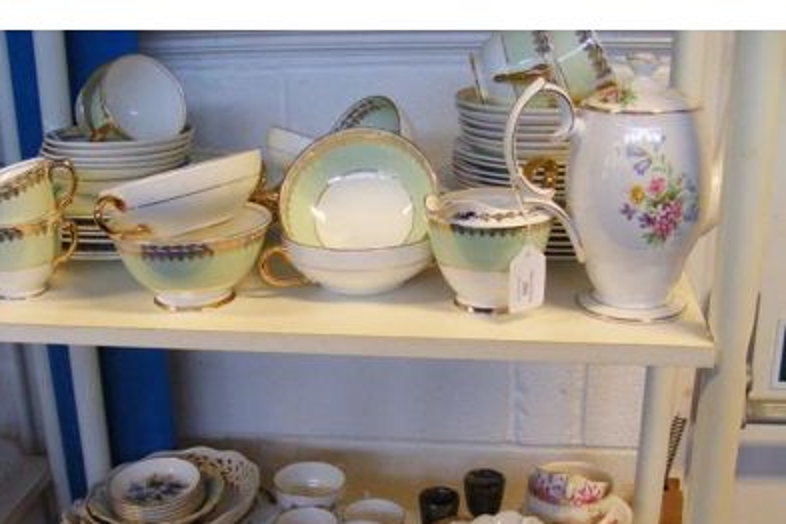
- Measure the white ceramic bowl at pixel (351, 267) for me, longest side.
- Approximately 0.4ft
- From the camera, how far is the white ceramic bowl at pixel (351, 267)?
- Approximately 4.3ft
